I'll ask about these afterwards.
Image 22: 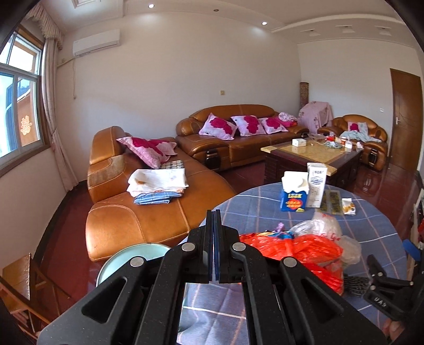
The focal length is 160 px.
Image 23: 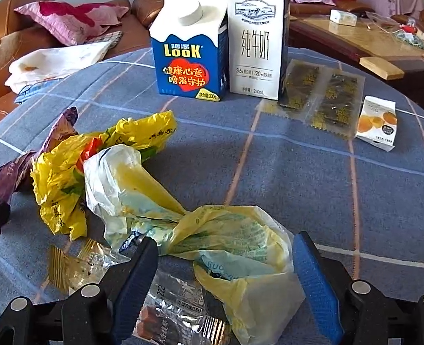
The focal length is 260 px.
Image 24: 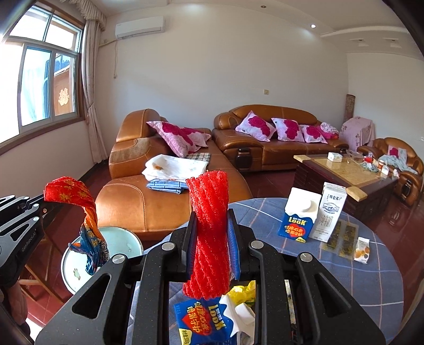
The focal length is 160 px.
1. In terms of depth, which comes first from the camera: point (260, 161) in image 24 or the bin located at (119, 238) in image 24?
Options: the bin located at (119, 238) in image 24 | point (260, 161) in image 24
the bin located at (119, 238) in image 24
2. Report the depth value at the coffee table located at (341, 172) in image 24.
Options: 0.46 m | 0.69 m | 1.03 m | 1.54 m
1.03 m
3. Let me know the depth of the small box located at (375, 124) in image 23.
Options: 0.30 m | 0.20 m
0.20 m
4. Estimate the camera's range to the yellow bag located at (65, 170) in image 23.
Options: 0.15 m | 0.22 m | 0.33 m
0.15 m
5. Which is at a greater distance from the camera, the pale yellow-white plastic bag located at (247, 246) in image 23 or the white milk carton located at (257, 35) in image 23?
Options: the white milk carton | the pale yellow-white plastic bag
the white milk carton
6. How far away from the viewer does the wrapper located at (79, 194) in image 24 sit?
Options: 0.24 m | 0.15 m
0.15 m
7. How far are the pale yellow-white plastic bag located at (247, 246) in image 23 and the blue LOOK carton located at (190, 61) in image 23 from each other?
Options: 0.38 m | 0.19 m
0.19 m
